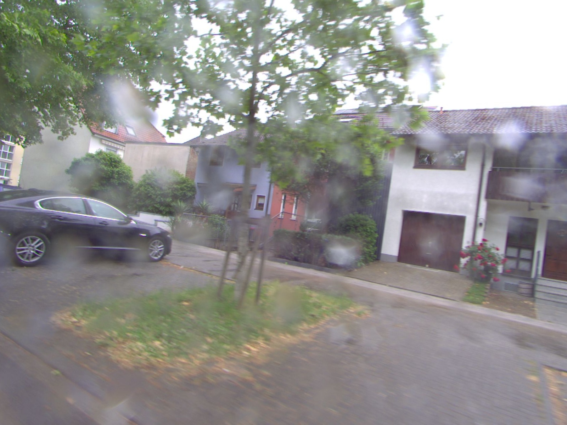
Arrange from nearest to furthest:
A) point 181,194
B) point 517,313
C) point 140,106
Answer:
point 140,106, point 517,313, point 181,194

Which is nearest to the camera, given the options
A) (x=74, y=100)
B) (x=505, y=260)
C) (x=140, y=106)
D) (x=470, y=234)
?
(x=140, y=106)

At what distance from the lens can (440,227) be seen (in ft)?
44.8

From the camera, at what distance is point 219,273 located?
29.2 ft

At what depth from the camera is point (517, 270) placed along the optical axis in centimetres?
1286

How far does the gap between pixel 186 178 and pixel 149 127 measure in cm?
1935

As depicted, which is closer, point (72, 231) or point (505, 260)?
point (72, 231)

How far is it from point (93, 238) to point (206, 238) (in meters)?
9.77

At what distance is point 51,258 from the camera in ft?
26.5

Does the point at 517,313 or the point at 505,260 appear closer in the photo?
the point at 517,313

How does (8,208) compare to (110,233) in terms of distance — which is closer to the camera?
(8,208)

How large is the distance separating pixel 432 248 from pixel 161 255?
1016cm

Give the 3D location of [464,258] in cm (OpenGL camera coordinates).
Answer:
(649, -160, -1216)

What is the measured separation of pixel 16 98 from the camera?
17073 mm

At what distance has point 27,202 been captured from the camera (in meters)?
6.81

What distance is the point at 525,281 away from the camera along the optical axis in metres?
12.6

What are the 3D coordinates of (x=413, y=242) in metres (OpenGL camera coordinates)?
(5.41, -1.19, -14.17)

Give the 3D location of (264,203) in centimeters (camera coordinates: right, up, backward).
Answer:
(-110, 54, -2152)

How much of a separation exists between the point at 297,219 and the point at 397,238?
23.0ft

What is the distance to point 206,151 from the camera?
24942 mm

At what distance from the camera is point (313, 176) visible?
1320 centimetres

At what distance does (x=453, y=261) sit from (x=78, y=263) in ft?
40.5

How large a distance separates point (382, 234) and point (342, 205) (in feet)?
8.50
